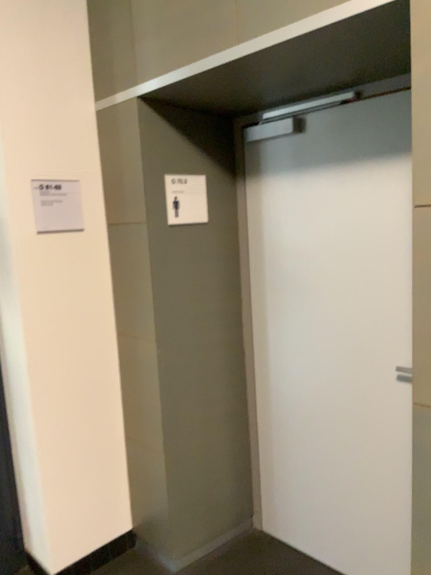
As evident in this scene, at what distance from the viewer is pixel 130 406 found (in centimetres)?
231

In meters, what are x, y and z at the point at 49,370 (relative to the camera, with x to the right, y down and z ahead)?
(-0.70, 0.38, 2.05)

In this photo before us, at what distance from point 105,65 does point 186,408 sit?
1538mm

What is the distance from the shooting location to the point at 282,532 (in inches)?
92.9

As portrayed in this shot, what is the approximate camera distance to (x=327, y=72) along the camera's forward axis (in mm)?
1648

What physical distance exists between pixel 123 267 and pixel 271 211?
0.72 m

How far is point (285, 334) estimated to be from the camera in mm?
2209

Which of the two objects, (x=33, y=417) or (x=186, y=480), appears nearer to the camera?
(x=33, y=417)

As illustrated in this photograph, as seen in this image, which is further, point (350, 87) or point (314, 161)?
point (314, 161)

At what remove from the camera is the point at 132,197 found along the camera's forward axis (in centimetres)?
207

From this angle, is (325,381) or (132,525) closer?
(325,381)

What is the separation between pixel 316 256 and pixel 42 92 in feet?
4.28

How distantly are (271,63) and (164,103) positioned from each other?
571mm

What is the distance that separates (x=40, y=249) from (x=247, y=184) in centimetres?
96

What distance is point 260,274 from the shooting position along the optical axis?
2268 mm

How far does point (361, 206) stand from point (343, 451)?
1.03 meters

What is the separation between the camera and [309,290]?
2072 mm

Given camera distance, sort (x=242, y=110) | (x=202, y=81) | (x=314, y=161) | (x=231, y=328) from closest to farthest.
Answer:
(x=202, y=81) < (x=314, y=161) < (x=242, y=110) < (x=231, y=328)

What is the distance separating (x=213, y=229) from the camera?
2.19 metres

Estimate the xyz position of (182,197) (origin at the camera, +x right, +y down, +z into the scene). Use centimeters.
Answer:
(-14, -36, 208)

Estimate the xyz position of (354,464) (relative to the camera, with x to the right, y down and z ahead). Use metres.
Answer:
(0.59, 0.77, 2.02)

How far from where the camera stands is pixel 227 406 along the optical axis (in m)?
2.33

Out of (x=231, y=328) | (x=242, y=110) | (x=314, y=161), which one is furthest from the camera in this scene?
(x=231, y=328)
